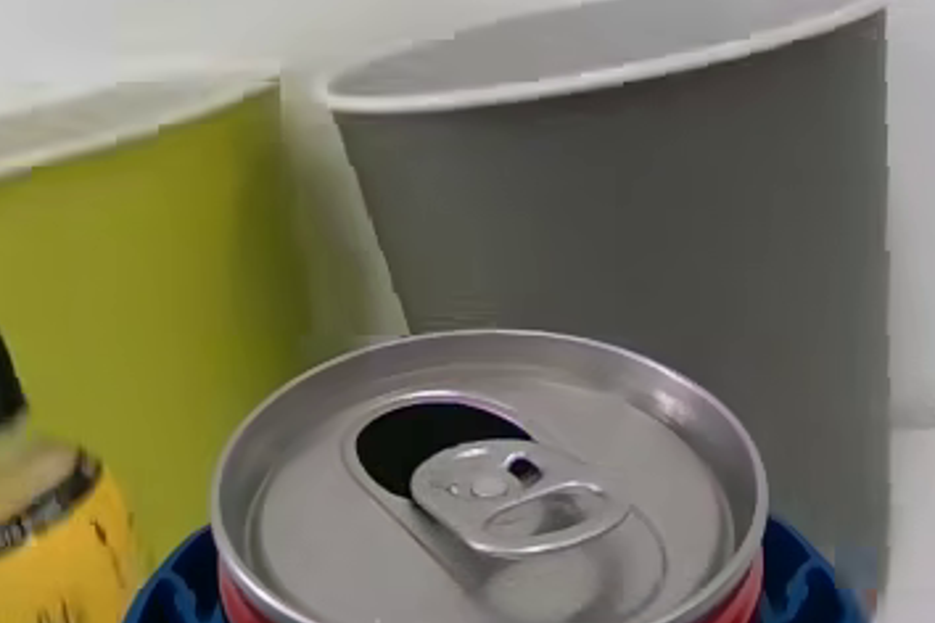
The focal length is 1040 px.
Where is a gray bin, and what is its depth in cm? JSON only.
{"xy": [732, 186], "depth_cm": 29.3}
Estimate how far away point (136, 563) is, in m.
0.25
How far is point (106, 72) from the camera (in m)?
0.53
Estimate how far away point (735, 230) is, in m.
0.30
